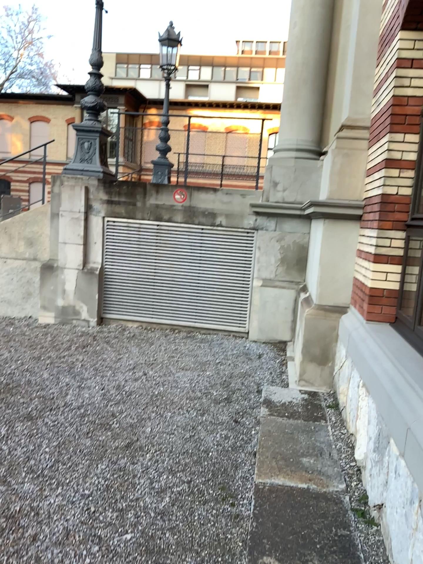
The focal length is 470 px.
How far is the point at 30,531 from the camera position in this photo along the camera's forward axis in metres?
2.46

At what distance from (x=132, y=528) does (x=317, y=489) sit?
1183 mm

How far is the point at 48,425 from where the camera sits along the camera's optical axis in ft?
12.0

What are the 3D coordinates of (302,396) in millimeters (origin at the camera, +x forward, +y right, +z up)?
(4555, 886, -1174)

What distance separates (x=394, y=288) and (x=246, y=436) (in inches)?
65.6

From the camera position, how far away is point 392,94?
3752 millimetres

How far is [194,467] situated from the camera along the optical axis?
3.19 m

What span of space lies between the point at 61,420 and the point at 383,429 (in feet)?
8.08

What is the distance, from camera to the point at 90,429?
364cm

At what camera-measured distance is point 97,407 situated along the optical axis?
407 centimetres

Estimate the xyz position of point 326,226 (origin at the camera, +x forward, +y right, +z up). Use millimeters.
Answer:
(4910, 1209, 512)

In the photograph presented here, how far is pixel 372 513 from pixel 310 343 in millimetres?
2215

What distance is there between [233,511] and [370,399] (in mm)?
1072

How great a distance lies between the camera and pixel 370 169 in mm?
3910

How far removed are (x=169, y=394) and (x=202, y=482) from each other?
1533 millimetres

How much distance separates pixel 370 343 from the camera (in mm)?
3406

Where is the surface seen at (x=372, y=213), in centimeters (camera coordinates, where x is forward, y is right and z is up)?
(391, 135, 52)

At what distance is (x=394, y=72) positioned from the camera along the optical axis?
3729 mm
